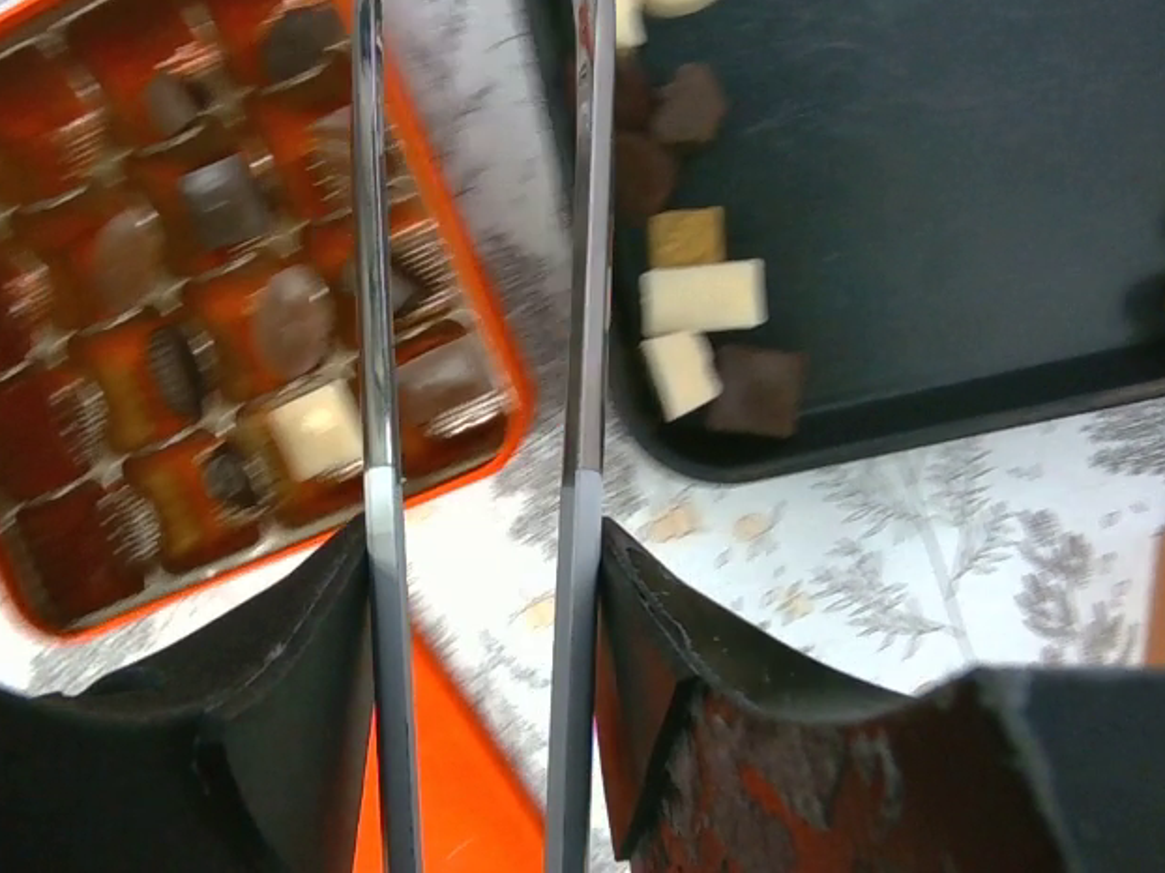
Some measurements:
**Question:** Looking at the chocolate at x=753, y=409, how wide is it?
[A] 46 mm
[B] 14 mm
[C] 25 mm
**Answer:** [C]

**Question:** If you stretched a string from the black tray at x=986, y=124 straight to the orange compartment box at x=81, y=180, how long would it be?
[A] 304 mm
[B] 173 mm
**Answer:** [A]

